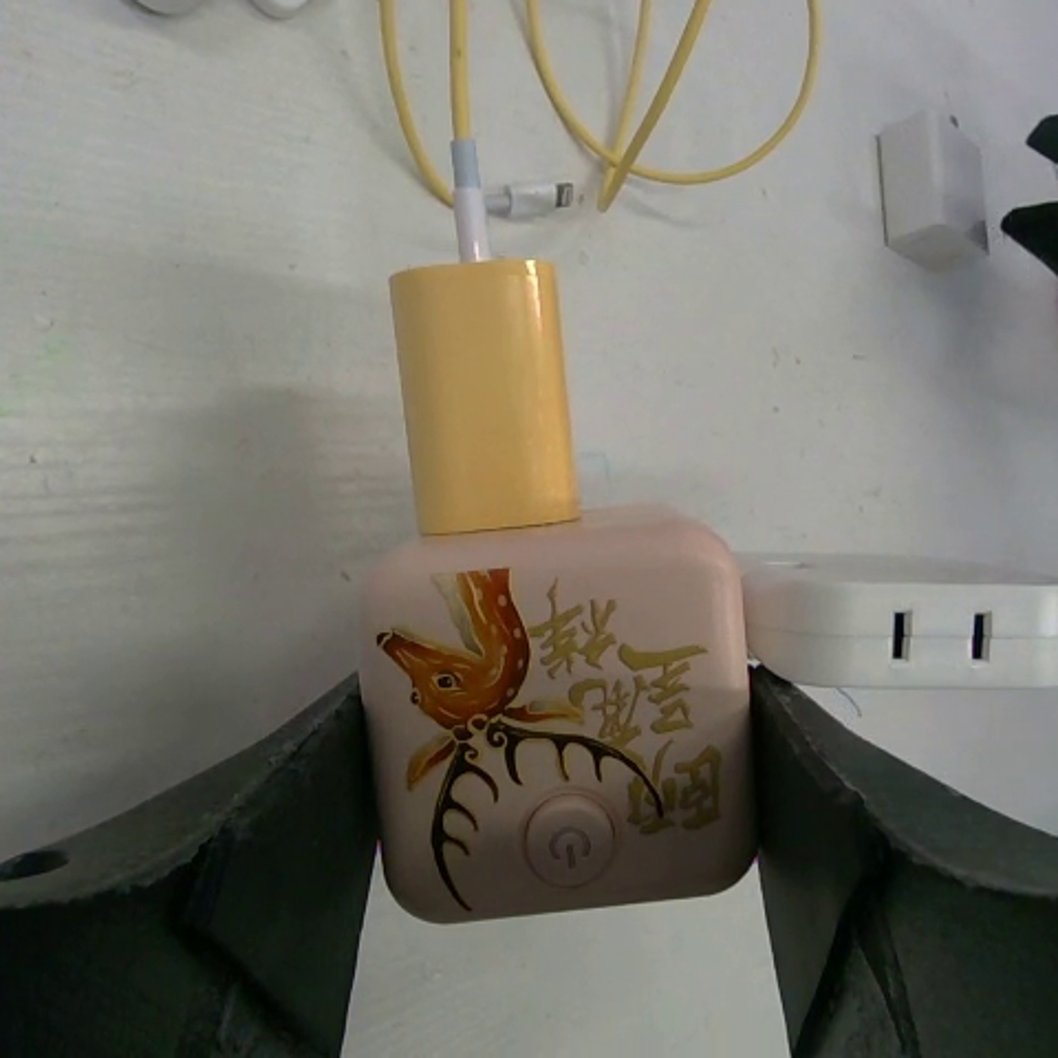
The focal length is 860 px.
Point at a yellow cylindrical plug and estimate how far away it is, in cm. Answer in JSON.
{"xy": [477, 325], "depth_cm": 13.2}
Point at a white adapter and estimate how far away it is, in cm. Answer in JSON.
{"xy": [931, 164], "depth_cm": 38.2}
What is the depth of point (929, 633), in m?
0.129
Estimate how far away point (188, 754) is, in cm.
16.8
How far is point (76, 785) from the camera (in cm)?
15.4
